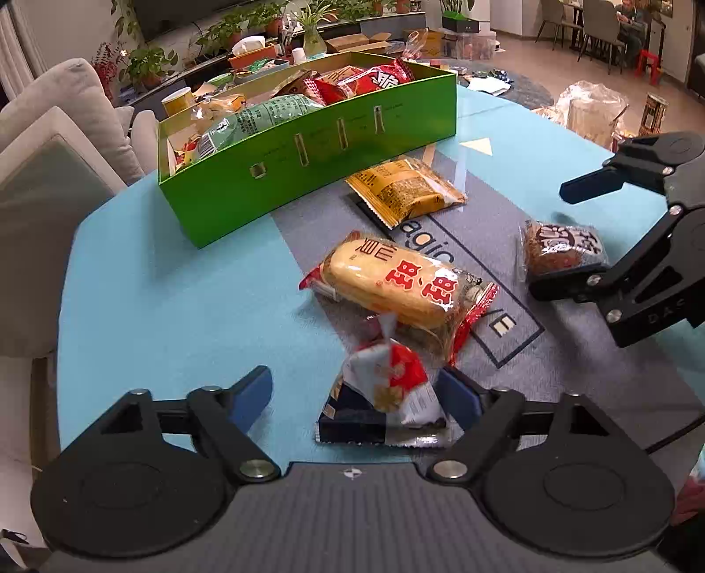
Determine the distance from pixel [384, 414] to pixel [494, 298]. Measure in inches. 3.9
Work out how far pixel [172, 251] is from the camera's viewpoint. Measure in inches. 10.1
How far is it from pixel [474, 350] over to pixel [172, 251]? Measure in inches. 9.8
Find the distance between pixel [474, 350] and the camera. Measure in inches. 6.5
